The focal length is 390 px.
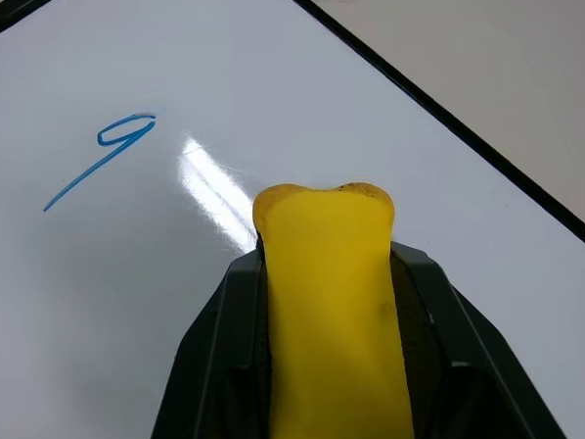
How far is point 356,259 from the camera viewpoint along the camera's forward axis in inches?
3.51

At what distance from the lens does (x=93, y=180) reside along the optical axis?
130 millimetres

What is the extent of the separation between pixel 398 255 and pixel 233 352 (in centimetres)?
4.6

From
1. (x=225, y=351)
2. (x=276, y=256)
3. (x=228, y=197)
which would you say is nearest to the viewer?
(x=225, y=351)

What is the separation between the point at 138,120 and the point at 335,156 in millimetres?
71

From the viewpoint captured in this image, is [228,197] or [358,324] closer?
[358,324]

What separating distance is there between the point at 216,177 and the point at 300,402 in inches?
3.08

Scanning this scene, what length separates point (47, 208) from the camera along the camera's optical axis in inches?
4.98

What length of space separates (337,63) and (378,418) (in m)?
0.115

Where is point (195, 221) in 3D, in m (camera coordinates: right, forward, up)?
(-0.031, 0.124, -0.001)

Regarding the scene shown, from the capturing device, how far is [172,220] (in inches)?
4.88

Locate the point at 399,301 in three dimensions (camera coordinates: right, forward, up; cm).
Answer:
(2.3, 8.4, -1.8)

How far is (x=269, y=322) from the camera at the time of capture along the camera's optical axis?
0.081m

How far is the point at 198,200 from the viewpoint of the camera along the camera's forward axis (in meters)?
0.126

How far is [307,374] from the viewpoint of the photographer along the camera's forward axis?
0.251 ft

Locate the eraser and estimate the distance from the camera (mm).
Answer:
(330,305), 82 mm

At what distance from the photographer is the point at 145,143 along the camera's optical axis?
13.4 cm

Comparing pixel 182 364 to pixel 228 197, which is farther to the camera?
pixel 228 197
